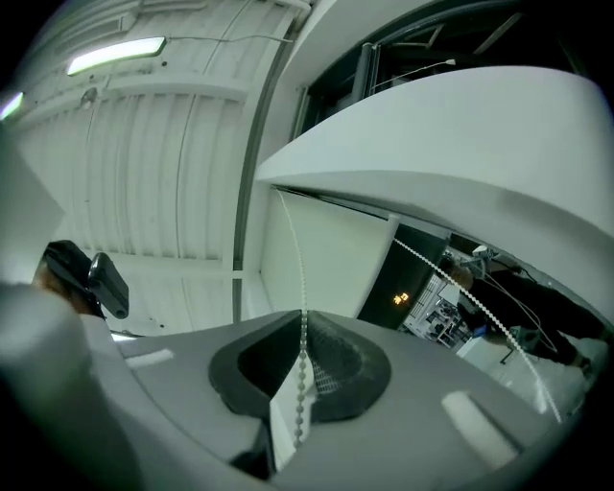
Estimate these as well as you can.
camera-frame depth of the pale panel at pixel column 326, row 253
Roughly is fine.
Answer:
Its depth is about 372 mm.
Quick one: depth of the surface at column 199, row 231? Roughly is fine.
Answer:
Close to 1183 mm.
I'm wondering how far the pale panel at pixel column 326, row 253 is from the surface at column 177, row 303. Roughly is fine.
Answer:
About 1925 mm apart.
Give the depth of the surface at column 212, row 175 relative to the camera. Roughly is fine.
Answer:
Looks like 1066 mm.
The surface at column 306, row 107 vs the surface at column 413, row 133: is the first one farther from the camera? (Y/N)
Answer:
Y.
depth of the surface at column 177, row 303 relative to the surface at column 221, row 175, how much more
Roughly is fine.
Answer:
The surface at column 177, row 303 is farther by 190 mm.
